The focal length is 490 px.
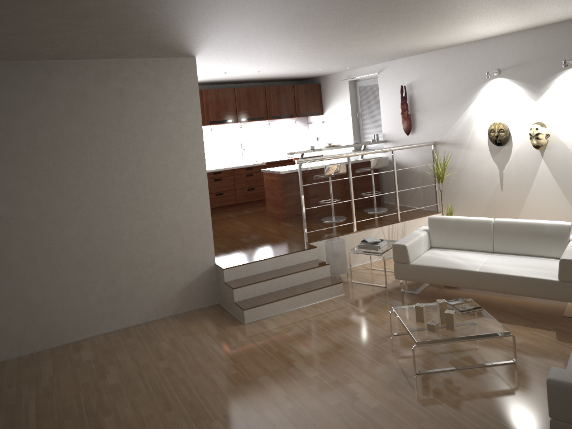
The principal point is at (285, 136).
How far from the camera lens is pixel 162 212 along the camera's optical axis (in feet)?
17.4

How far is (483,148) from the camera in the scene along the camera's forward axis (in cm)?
642

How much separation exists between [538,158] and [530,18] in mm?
1735

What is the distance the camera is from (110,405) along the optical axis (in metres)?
3.67

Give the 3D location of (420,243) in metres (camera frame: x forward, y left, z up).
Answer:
(5.45, -1.50, -1.19)

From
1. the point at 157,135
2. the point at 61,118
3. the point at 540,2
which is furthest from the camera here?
the point at 157,135

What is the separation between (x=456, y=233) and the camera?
547cm

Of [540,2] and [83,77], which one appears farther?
[83,77]

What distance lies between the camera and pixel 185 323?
16.6 feet

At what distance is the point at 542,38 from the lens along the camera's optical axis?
18.2 ft

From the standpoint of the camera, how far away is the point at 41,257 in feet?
15.6

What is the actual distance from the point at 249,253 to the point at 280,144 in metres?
4.32

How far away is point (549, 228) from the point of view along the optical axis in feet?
16.2

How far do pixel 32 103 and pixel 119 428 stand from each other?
3.00 meters

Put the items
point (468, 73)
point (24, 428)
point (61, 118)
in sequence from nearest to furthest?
point (24, 428)
point (61, 118)
point (468, 73)

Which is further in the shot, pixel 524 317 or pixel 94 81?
pixel 94 81

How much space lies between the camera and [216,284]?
557 centimetres

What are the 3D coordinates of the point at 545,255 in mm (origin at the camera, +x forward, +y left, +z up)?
(4922, -2611, -1201)

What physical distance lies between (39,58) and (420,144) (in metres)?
4.97

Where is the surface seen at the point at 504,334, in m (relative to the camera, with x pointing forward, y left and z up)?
(3.73, -1.67, -1.51)

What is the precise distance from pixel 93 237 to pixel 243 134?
16.1 ft

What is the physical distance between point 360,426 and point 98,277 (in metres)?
3.04

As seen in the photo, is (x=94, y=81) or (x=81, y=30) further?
(x=94, y=81)
